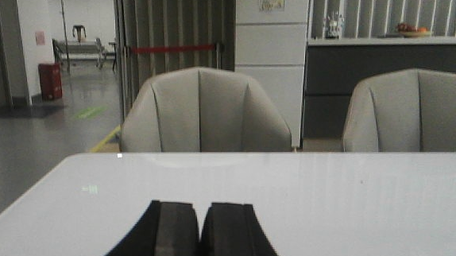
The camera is 10.9 inches above the table.
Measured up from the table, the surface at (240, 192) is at 0.0 inches.
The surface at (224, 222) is 8.9 inches above the table.
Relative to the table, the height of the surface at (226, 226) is 8.9 inches.
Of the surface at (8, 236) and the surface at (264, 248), the surface at (8, 236) is lower.
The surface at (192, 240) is 8.9 inches above the table.
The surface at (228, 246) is 8.9 inches above the table.
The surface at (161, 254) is 8.9 inches above the table.
